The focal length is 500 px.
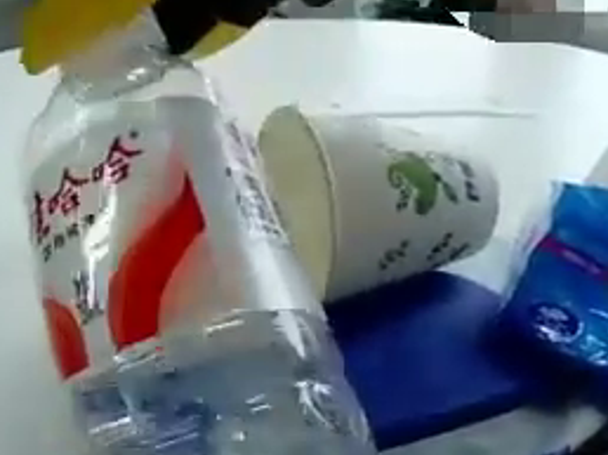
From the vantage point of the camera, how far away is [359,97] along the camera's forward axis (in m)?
0.470

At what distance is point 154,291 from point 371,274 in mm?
93

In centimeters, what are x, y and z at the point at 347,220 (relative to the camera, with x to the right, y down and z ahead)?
(1.4, -0.2, 15.9)

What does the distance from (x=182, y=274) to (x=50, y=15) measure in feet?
0.244

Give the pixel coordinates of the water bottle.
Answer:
[182, 343]

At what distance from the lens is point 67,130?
0.113 metres

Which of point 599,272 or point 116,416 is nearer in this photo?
point 116,416

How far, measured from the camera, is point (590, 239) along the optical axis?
17.5 centimetres

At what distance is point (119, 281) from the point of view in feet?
0.320

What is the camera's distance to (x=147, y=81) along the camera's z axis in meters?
0.119

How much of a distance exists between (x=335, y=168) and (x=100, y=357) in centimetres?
9.5

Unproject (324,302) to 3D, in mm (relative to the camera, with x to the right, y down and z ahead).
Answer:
(7, 26, 170)

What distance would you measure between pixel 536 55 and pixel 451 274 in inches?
34.60

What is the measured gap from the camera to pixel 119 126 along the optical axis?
0.363 ft

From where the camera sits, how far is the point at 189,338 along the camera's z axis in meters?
0.093

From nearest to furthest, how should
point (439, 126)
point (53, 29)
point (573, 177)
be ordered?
1. point (53, 29)
2. point (573, 177)
3. point (439, 126)

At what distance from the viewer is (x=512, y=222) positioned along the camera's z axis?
28.3 cm

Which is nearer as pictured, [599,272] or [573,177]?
[599,272]
